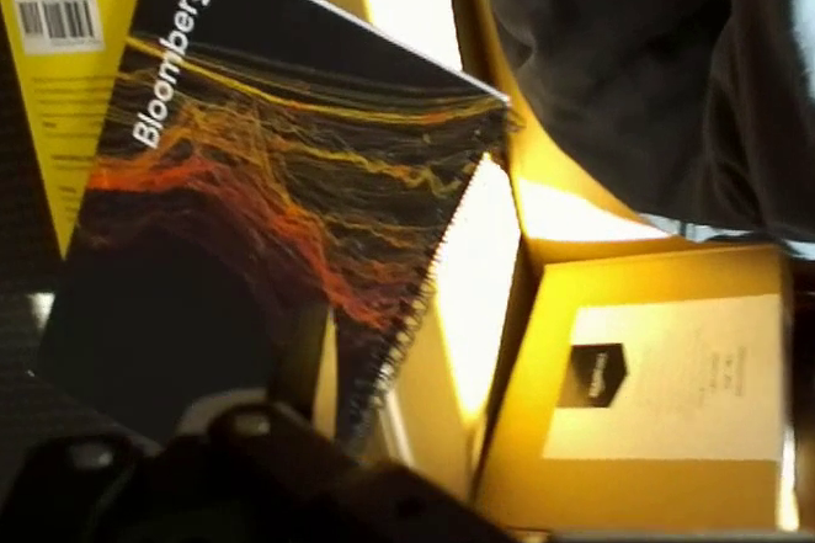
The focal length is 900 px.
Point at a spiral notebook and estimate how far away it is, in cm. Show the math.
Pixel: (296, 142)
Edge pixels: (98, 149), (423, 302)
Size in pixels = √((423 - 98)² + (302 - 149)²) = 359 px
Physical size ≈ 15.2 cm
Distance from the camera = focal length × physical size / size in pixels = 900 × 15.2 / 359 = 38.1 cm
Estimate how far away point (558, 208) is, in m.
0.65
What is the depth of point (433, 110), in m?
0.34
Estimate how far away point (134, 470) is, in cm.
10.7
